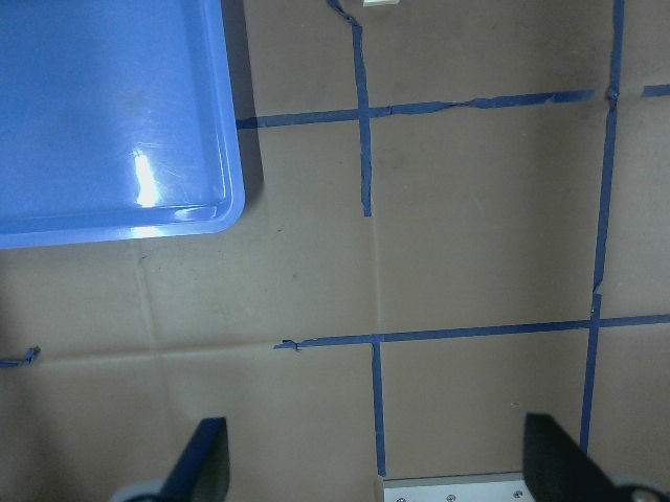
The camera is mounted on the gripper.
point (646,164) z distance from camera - 478 mm
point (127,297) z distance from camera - 524 mm
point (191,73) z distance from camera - 457 mm
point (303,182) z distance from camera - 486 mm
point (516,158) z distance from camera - 477 mm
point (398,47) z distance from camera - 449 mm
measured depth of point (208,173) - 483 mm
